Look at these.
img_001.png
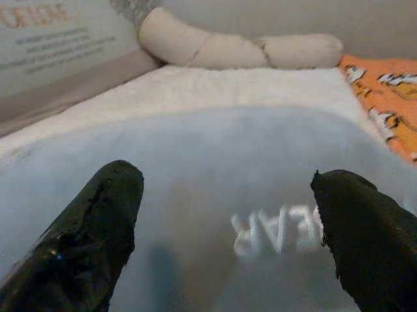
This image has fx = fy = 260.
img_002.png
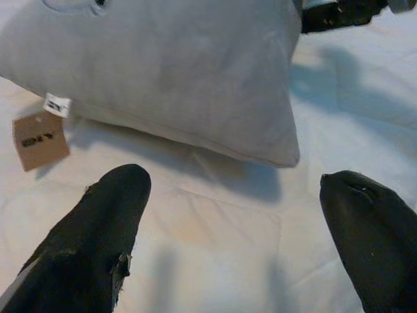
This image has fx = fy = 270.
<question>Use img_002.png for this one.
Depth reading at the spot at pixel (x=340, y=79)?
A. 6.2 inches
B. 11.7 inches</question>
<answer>B</answer>
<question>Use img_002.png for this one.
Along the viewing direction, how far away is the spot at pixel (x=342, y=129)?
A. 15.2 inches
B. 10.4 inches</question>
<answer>B</answer>
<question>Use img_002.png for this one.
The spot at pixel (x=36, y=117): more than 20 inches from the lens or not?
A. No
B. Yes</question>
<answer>A</answer>
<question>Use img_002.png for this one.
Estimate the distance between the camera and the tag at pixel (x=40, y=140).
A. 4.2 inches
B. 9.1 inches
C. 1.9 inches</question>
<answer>B</answer>
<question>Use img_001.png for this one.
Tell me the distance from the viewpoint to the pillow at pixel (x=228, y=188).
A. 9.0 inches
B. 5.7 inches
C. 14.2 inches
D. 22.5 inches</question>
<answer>B</answer>
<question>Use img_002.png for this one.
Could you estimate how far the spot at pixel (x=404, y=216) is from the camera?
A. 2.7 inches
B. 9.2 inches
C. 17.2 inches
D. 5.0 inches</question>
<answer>A</answer>
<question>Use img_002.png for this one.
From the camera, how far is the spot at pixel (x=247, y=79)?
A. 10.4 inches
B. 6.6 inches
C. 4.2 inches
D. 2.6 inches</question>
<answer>B</answer>
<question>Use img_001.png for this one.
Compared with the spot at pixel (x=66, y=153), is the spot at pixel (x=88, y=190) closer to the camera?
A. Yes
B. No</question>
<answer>A</answer>
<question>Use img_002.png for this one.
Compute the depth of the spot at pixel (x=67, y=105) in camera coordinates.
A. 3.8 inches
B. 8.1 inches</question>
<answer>B</answer>
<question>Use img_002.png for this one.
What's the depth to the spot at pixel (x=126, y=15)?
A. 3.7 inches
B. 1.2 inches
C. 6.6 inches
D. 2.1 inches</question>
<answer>C</answer>
